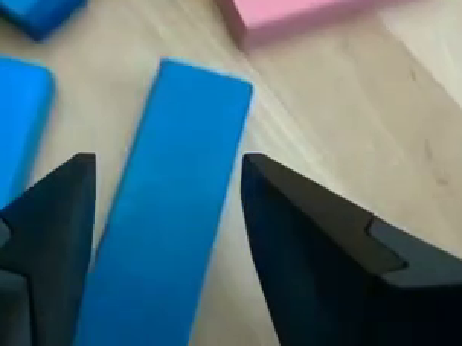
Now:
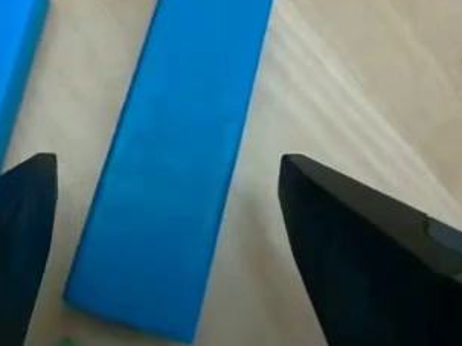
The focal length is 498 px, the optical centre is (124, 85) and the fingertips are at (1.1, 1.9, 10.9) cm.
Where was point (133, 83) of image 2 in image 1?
[127, 167]
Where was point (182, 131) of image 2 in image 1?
[166, 215]
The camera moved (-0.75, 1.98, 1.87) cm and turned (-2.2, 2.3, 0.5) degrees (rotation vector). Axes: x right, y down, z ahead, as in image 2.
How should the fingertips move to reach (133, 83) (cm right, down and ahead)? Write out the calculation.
In image 1: (127, 167)
Lens distortion: small
Corrected for the turn = (127, 167) rotated by (2.2, -2.3, -0.5) degrees = (108, 148)
Disparity in y = 148 − 83 = 65 px
Pixels from centre = 148 − 85 = 63 px
Depth = (focal length × move down − pixels from centre × move ahead) ÷ disparity = (498 × 1.98 − 63 × 1.87) ÷ 65 = (986.04 − 117.81) ÷ 65 = 868.23 ÷ 65 = 13.4 cm
Right of the camera = (x − centre x) × depth ÷ focal length = (133 − 124) × 13.4 ÷ 498 = 0.2 cm
Down from the camera = (y − centre y) × depth ÷ focal length = (83 − 85) × 13.4 ÷ 498 = -0.1 cm
From the fingertips = (right, down, depth) − fingertips = (0.2, -0.1, 13.4) − (1.1, 1.9, 10.9) = (-0.9, -2.0, 2.5) cm
Between the fingers? no
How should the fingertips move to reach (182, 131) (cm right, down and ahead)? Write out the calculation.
In image 1: (166, 215)
Lens distortion: small
Corrected for the turn = (166, 215) rotated by (2.2, -2.3, -0.5) degrees = (147, 194)
Disparity in y = 194 − 131 = 63 px
Pixels from centre = 194 − 85 = 109 px
Depth = (focal length × move down − pixels from centre × move ahead) ÷ disparity = (498 × 1.98 − 109 × 1.87) ÷ 63 = (986.04 − 203.83) ÷ 63 = 782.21 ÷ 63 = 12.4 cm
Right of the camera = (x − centre x) × depth ÷ focal length = (182 − 124) × 12.4 ÷ 498 = 1.4 cm
Down from the camera = (y − centre y) × depth ÷ focal length = (131 − 85) × 12.4 ÷ 498 = 1.1 cm
From the fingertips = (right, down, depth) − fingertips = (1.4, 1.1, 12.4) − (1.1, 1.9, 10.9) = (0.3, -0.8, 1.5) cm
Between the fingers? no
